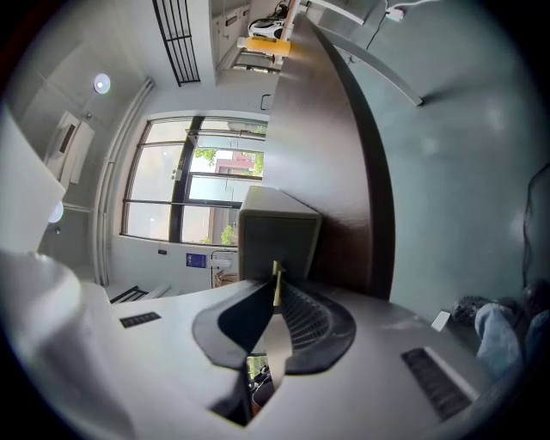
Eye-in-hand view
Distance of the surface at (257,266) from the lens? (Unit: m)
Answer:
It's 0.10 m away.
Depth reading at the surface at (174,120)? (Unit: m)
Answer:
Somewhere near 2.77 m.
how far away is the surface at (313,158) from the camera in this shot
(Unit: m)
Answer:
Around 0.15 m.
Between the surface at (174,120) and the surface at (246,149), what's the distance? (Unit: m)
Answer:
Estimated: 2.56 m.
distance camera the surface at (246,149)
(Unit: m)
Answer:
It's roughly 3.12 m from the lens.
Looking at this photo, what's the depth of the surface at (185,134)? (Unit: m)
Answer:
Looks like 2.87 m.
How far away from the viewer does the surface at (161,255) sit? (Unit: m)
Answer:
I'd estimate 2.26 m.
